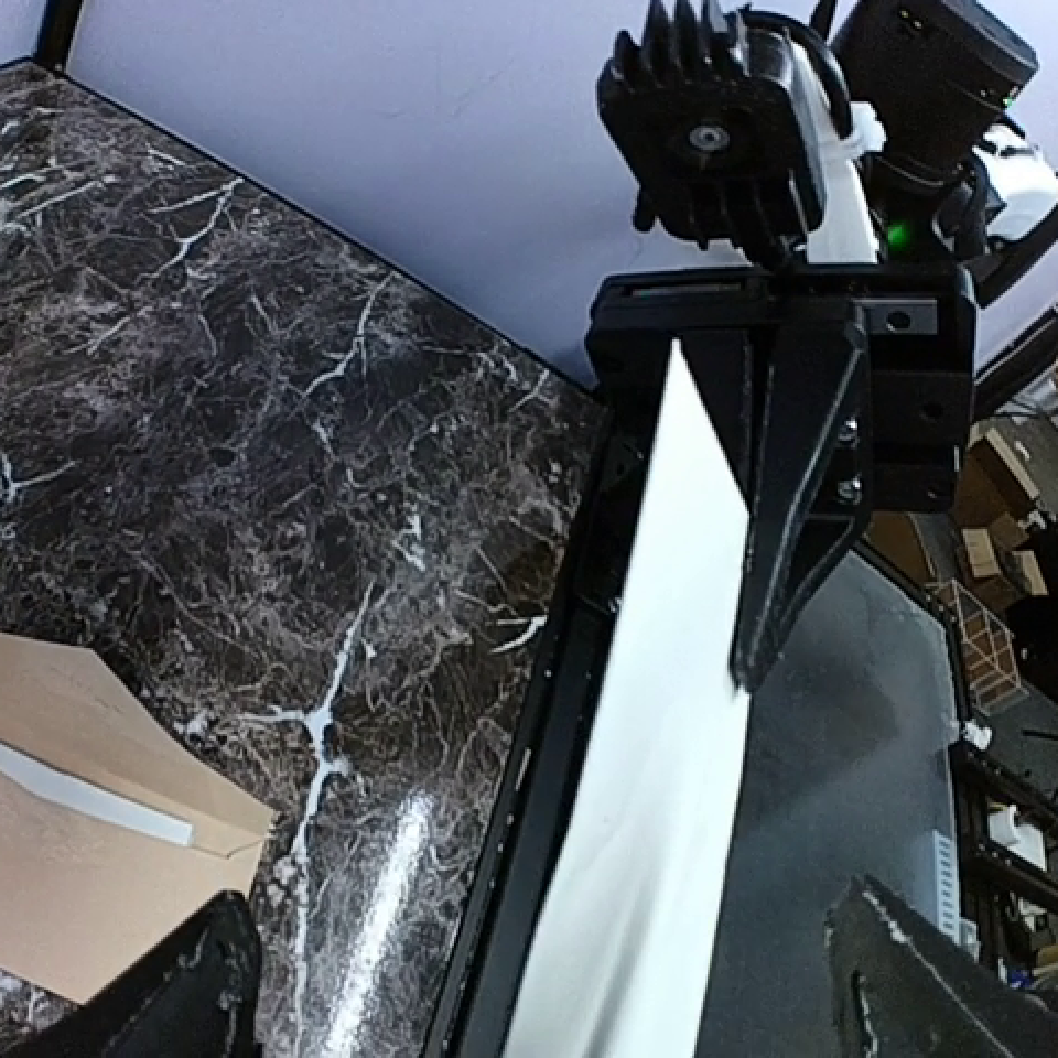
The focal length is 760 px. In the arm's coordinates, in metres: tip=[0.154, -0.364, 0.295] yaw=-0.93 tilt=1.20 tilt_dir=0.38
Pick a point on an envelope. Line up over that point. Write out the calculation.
Envelope: at (27, 816)
Spot straight below the gripper: (212, 1000)
Offset right in the picture: about -0.100 m
Offset up in the picture: about 0.062 m
Picture right, in the arm's axes = (cos(yaw), sin(yaw)) = (cos(-0.93), sin(-0.93)) = (0.598, -0.802)
Picture up, in the arm's axes = (-sin(yaw), cos(yaw)) = (0.802, 0.598)
Move = offset right * picture right + offset up * picture up = -0.100 * (0.598, -0.802) + 0.062 * (0.802, 0.598) = (-0.010, 0.117) m
Target = tip + move = (0.154, -0.364) + (-0.010, 0.117) = (0.144, -0.247) m
Distance to move = sqrt((-0.010)^2 + 0.117^2) = 0.117 m
Already lined up (within 0.02 m)? 0.117 >= 0.02, so no
